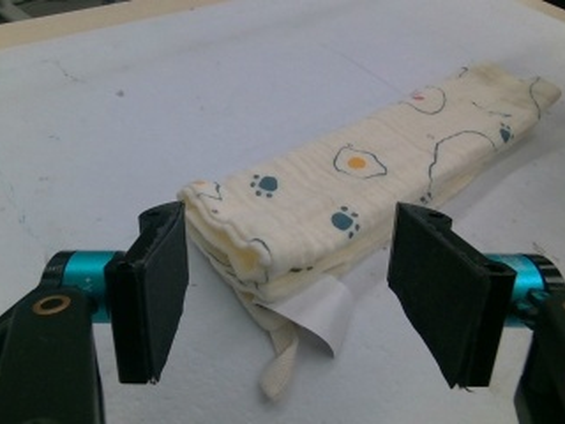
Q1. If you measured from the camera, would the spot at pixel (332, 281) or the spot at pixel (152, 340) be closer?
A1. spot at pixel (152, 340)

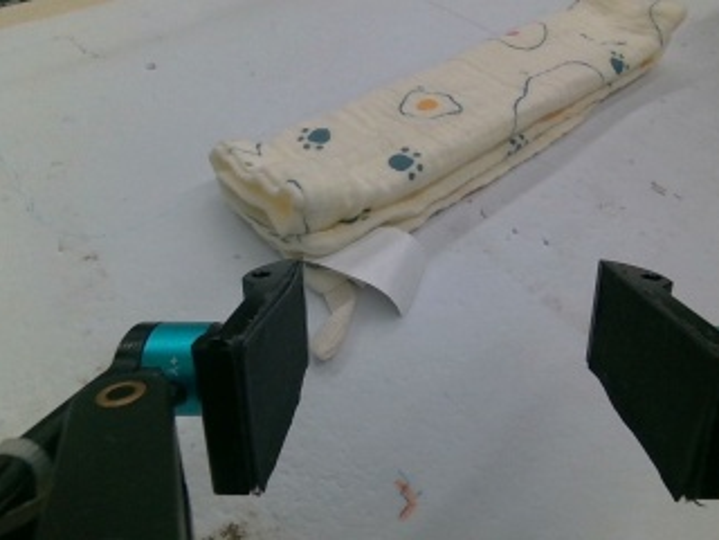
Q2. If you measured from the camera, would the spot at pixel (82, 502) or the spot at pixel (266, 478) be closer?
A2. spot at pixel (82, 502)

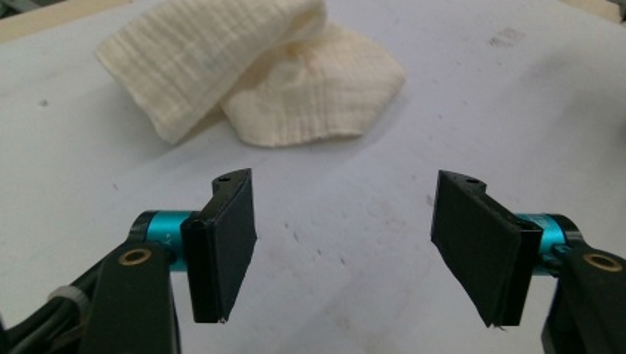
Q3. If you measured from the camera, would the spot at pixel (437, 34) or the spot at pixel (575, 102) be closer?
A3. spot at pixel (575, 102)

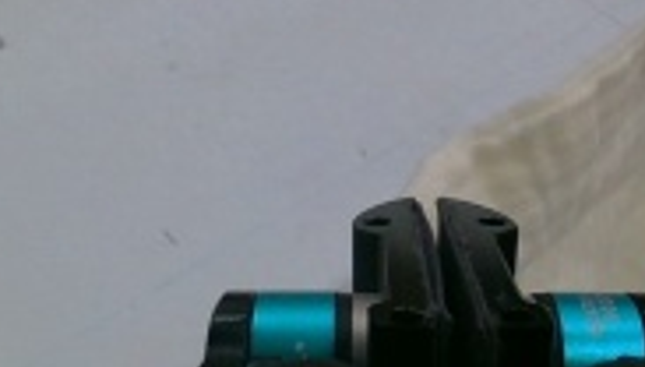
Q4. If you measured from the camera, would the spot at pixel (459, 308) or the spot at pixel (227, 15) be closer?
A4. spot at pixel (459, 308)

